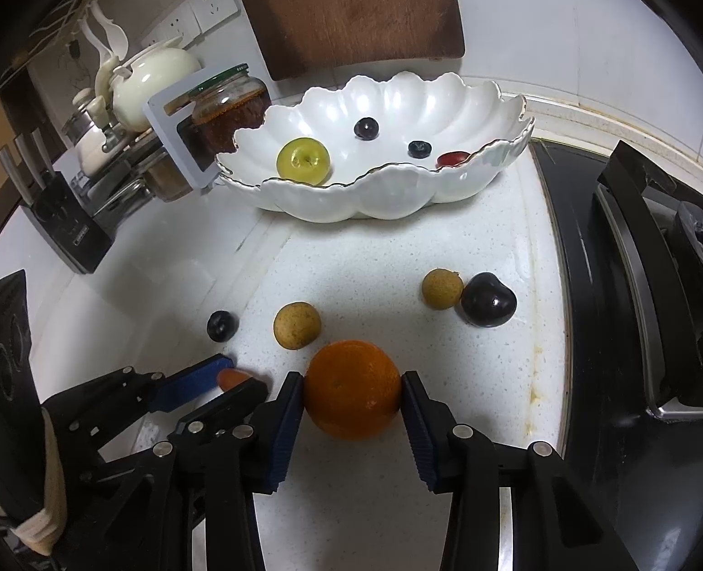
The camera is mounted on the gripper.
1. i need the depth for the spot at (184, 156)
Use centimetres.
29.1 centimetres.
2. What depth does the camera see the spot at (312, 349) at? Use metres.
0.159 metres.
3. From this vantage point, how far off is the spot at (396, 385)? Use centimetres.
10.7 centimetres.
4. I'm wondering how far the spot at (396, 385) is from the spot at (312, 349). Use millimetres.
66 millimetres.
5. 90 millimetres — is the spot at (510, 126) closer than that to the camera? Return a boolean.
False
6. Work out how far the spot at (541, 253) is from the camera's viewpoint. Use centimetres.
15.7 centimetres.
